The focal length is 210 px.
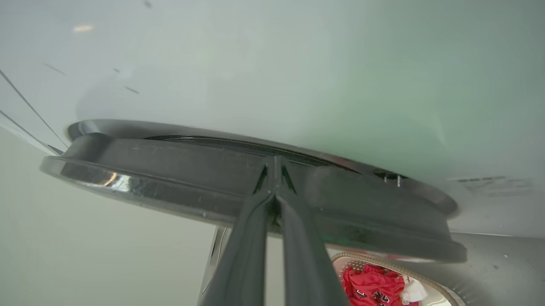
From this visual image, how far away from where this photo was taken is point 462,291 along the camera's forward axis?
418mm

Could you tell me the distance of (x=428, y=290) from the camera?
1.450ft

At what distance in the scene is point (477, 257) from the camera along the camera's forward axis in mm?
435

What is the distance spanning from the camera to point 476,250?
1.438ft
